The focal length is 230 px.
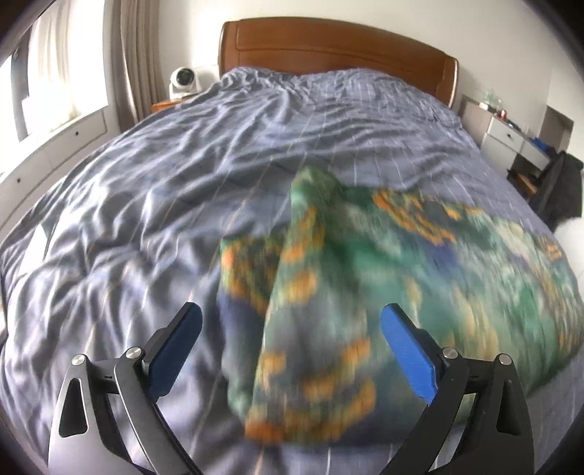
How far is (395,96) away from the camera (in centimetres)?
102.2

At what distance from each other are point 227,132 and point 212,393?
1.881ft

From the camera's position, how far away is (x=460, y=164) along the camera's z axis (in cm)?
56.8

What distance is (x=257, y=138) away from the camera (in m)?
0.495

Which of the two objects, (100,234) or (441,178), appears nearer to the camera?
(100,234)

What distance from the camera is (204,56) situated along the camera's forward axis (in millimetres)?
1407

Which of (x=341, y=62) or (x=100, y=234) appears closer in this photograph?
(x=100, y=234)

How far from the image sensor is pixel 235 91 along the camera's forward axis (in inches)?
39.08

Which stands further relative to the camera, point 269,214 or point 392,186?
point 392,186

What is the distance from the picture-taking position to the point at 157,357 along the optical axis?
0.207 ft

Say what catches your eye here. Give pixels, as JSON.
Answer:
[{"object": "garment", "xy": [365, 292]}, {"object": "window", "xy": [55, 84]}]

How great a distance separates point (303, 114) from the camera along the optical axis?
0.711m

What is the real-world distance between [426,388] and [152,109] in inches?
85.38

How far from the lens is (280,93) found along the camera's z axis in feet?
3.268

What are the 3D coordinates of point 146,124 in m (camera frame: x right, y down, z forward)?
(-0.502, -0.412, 0.586)

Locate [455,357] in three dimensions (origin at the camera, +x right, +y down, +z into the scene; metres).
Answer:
(0.060, 0.042, 0.058)

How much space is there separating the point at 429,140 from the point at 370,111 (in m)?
0.388

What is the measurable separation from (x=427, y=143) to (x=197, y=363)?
2.948 ft
